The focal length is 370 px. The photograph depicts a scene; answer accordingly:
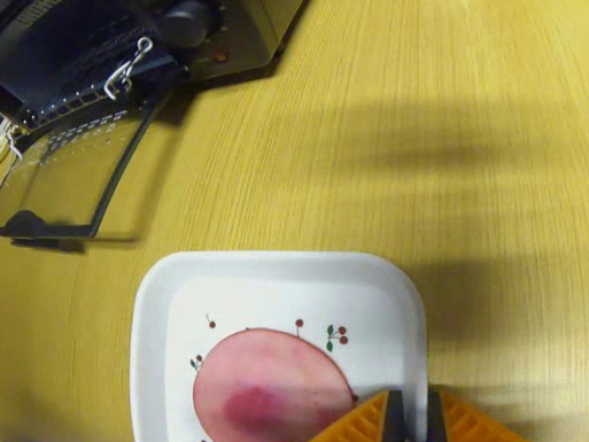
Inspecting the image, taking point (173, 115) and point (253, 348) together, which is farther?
point (173, 115)

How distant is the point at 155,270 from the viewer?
0.197 m

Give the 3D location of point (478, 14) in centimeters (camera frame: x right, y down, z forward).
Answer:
(12.3, -18.7, 21.5)

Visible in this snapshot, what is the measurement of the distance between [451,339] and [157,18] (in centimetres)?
26.1

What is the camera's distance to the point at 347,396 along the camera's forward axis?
144mm

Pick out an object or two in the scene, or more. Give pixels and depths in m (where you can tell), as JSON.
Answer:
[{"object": "white square plate", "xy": [279, 287], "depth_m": 0.179}, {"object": "toaster oven", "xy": [152, 10]}, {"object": "pink round slice", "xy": [262, 396], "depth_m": 0.158}]

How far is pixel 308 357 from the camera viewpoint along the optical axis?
15.8cm

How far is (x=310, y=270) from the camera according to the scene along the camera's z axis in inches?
6.67

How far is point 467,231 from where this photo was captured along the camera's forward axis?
15.8 centimetres

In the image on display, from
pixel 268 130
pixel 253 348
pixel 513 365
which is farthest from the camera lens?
pixel 268 130

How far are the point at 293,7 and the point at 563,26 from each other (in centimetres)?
20.9

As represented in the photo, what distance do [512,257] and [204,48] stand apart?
0.789 feet

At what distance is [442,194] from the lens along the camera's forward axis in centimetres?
17.1

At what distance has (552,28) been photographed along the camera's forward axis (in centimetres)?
18.6

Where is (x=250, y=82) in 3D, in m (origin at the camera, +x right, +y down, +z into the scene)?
(-0.040, -0.118, 0.261)

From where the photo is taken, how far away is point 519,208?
0.498 feet

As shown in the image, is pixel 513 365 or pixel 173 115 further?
pixel 173 115

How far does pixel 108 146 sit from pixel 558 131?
1.166 ft
